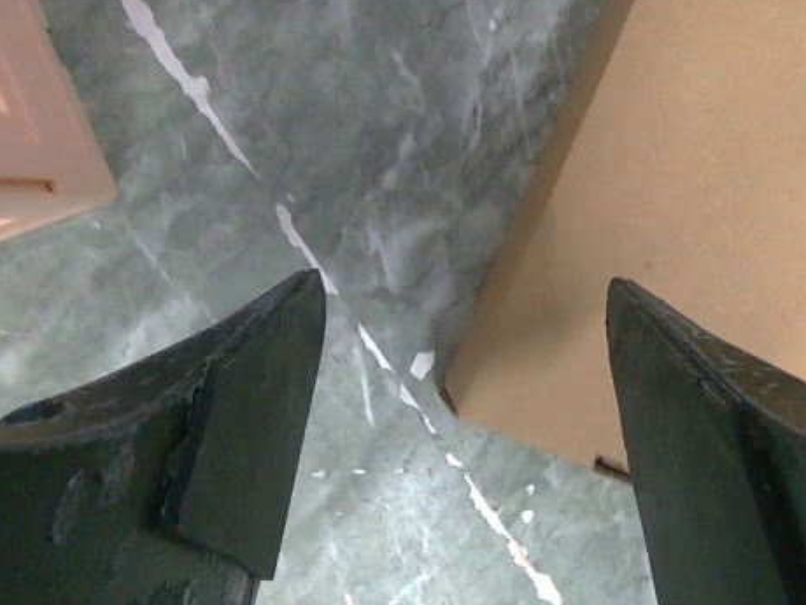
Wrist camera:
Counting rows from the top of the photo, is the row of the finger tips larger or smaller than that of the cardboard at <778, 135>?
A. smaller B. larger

B

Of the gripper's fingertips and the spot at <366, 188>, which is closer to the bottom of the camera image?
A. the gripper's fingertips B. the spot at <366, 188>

A

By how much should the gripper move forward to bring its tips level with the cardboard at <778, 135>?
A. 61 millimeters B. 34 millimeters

A

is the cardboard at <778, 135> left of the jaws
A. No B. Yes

A

